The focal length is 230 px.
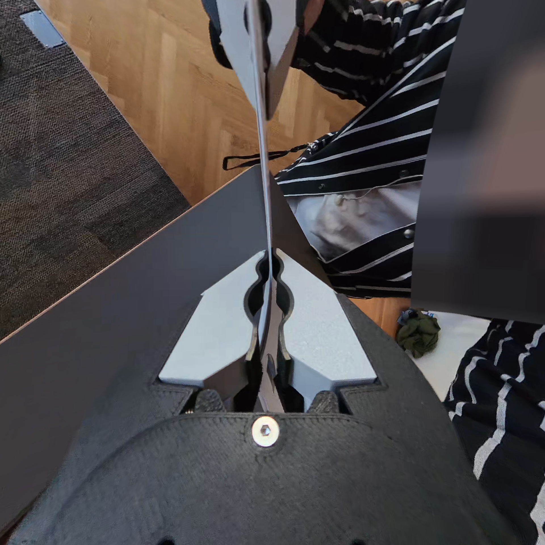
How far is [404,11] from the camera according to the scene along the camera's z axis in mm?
355

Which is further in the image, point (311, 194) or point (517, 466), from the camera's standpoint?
point (311, 194)

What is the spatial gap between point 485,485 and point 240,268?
279mm

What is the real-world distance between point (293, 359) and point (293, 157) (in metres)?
1.726

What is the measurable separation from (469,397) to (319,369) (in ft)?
0.957

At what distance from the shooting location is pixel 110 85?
1.063 meters

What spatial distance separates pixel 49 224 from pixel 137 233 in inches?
13.16

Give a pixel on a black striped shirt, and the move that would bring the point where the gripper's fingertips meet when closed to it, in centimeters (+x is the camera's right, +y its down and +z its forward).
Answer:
(368,153), offset (18.1, -20.9, 27.6)

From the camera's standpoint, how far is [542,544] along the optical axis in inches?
6.53

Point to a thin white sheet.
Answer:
[264, 176]

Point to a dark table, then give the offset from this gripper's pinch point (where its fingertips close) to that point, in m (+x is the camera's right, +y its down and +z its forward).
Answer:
[147,265], offset (-0.165, 0.005, 0.151)

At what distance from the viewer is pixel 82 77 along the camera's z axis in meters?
1.009

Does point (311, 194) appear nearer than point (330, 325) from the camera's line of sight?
No

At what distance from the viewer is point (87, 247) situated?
43.06 inches

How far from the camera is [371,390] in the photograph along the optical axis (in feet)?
0.203

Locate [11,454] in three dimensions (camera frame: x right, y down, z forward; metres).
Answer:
(-0.288, 0.201, 0.252)

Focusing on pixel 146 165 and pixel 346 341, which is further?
pixel 146 165

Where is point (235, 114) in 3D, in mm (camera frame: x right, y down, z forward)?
(-226, -964, 1395)

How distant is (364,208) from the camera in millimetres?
454

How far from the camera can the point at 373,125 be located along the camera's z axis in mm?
419
